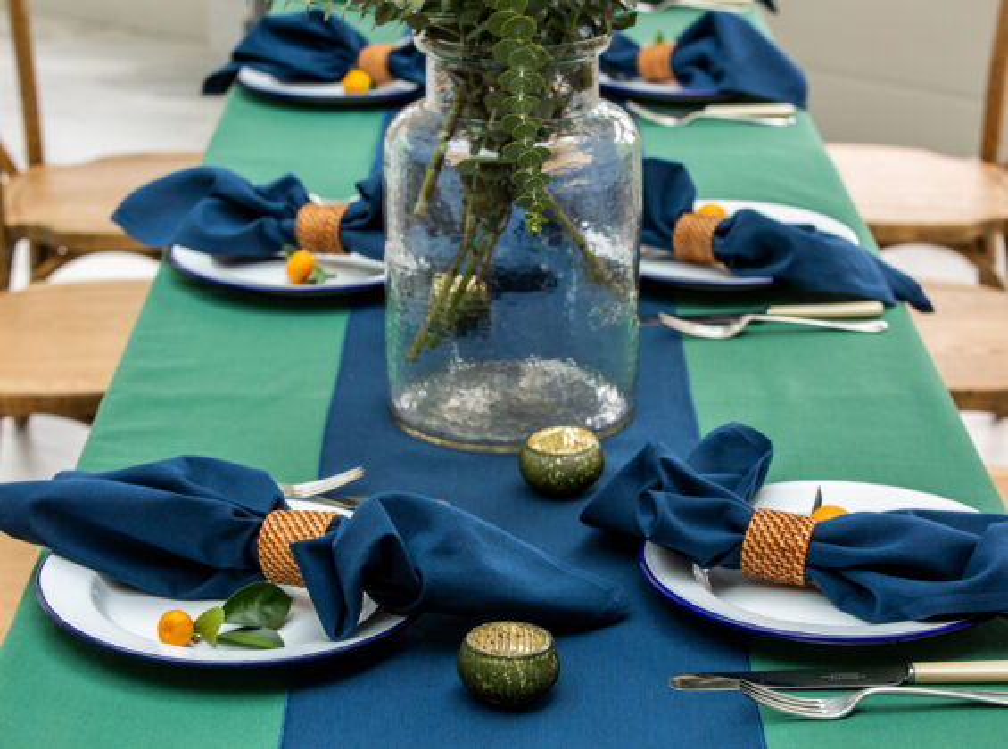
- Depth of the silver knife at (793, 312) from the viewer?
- I'd say 2.05 m.
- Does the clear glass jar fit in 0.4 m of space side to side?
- Yes
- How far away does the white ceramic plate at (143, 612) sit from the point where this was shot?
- About 1.56 m from the camera.
